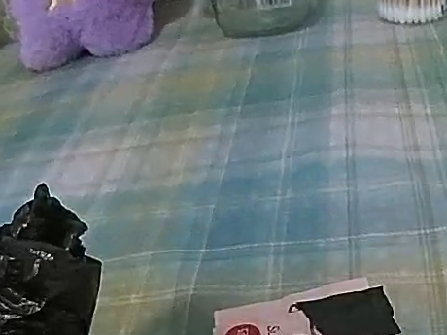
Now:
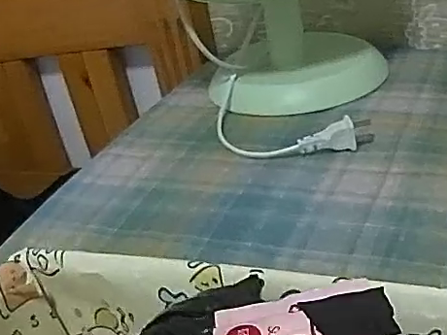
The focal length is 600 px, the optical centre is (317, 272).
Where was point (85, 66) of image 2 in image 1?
out of view
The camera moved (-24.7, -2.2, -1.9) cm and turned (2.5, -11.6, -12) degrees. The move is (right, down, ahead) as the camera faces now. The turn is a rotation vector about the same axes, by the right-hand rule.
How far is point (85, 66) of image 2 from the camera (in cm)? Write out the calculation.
Same point in image 1: out of view, so can't triangulate
Depth by eye ~ 71.9 cm
